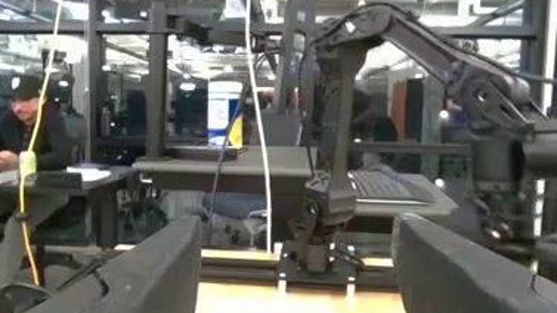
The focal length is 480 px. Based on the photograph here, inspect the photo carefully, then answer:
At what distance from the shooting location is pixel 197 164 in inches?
47.92

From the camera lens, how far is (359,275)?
80.3 centimetres

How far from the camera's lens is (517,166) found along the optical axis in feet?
1.813

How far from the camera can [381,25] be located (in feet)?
2.164

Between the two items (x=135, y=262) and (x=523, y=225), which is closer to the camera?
(x=135, y=262)

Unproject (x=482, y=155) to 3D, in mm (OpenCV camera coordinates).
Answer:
(235, -1, 563)

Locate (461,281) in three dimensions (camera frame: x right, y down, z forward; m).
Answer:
(0.029, 0.020, 0.076)

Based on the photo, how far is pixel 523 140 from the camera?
53.5cm

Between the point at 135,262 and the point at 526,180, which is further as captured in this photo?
the point at 526,180

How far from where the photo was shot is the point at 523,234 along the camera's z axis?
0.552 meters

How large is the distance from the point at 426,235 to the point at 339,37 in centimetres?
64.3

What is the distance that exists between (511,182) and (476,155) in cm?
4.8

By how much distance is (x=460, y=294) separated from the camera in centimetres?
7.7

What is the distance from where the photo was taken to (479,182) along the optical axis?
565mm

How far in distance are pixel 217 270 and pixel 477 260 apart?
76.8 cm

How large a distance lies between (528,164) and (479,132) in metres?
0.062

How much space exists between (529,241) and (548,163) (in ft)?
0.308

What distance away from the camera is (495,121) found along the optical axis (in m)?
0.547

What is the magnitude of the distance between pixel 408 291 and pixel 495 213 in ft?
1.684

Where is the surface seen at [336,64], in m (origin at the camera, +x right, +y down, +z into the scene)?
(0.084, -0.137, 0.716)
